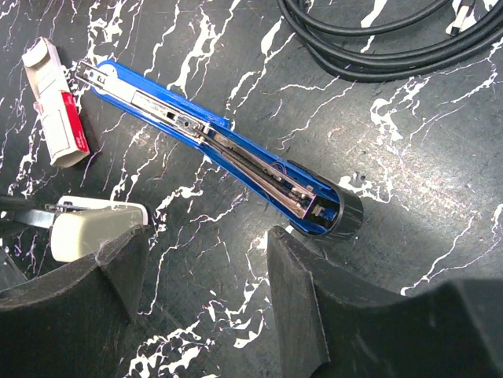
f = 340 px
1. How deep is the box at pixel (54, 104) relative to the fingertips, in the gripper's pointing direction?
Around 19.7 centimetres
2. Where does the box at pixel (54, 104) sit laterally compared with the fingertips?
Left by 15.4 centimetres
